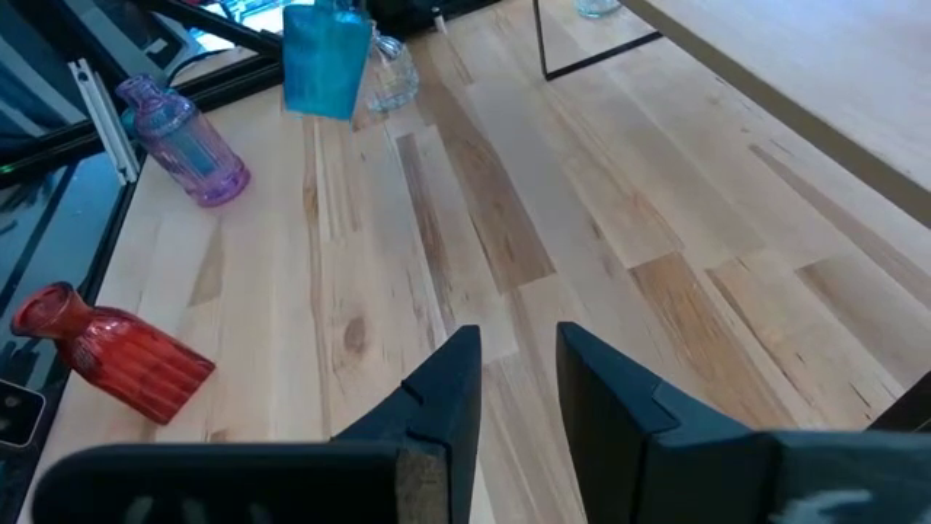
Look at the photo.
[INFO] the red vase offset from fingertips along pointing direction: 16.8 cm
[INFO] lateral correction for the red vase: Left
[INFO] Vertical gripper aim correction toward the red vase (wrist cam): Down
